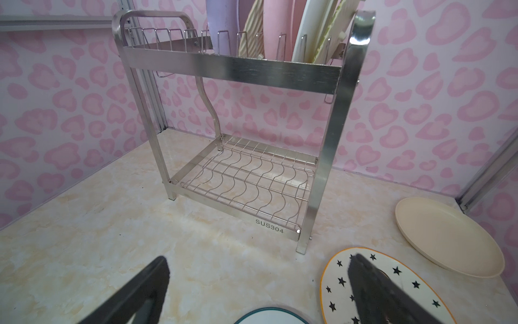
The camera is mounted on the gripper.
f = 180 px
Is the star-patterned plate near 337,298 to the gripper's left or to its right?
right
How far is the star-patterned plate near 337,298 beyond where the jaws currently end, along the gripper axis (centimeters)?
13.2
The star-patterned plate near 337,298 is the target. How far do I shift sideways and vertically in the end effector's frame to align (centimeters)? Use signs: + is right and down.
[15.2, 27.6]
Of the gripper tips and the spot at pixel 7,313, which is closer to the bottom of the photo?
the spot at pixel 7,313
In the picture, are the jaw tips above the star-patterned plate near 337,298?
yes
